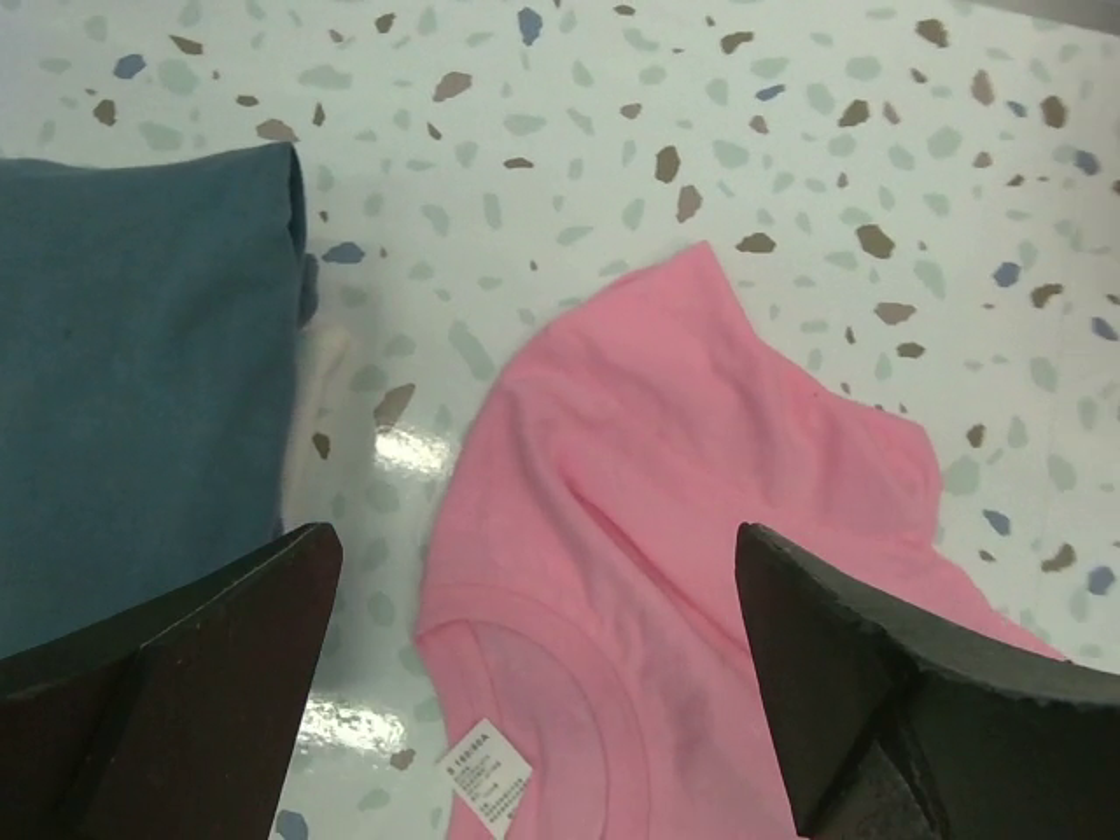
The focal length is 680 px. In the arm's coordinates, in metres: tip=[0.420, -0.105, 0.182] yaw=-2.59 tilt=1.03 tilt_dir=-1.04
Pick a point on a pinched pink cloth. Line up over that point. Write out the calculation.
Pinched pink cloth: at (648, 427)
Spot straight below the gripper: (535, 546)
Offset right in the image: about 0.052 m
Offset up in the image: about 0.055 m
Image right, in the arm's axes = (cos(yaw), sin(yaw)) = (cos(-2.59), sin(-2.59)) = (-0.852, -0.524)
Image up, in the arm's axes = (-sin(yaw), cos(yaw)) = (0.524, -0.852)
Move = offset right * image right + offset up * image up = 0.052 * (-0.852, -0.524) + 0.055 * (0.524, -0.852) = (-0.015, -0.074) m
Target = tip + move = (0.420, -0.105) + (-0.015, -0.074) = (0.405, -0.179) m
Length of the move = sqrt((-0.015)^2 + (-0.074)^2) = 0.076 m
Already lined up (within 0.02 m)? 0.076 >= 0.02, so no
